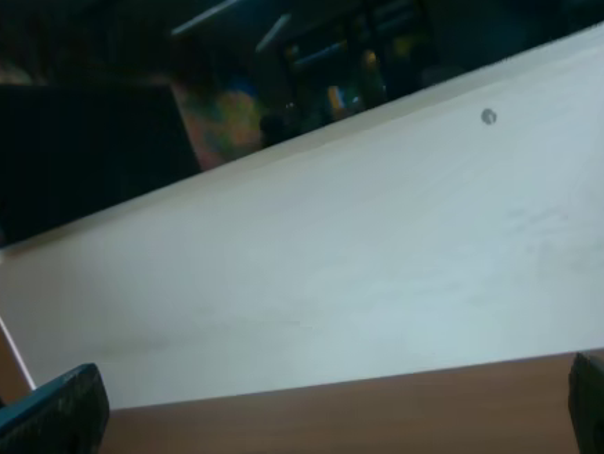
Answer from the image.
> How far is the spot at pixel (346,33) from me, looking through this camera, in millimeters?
The depth of the spot at pixel (346,33) is 1111 mm.
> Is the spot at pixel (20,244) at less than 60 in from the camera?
yes
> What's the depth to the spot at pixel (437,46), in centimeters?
Measured from the camera, the spot at pixel (437,46) is 101.6 cm away.
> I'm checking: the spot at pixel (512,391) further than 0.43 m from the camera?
yes
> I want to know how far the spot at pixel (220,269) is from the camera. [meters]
The spot at pixel (220,269) sits 0.753 m from the camera.
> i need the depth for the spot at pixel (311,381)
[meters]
The estimated depth of the spot at pixel (311,381) from the camera is 0.751 m.
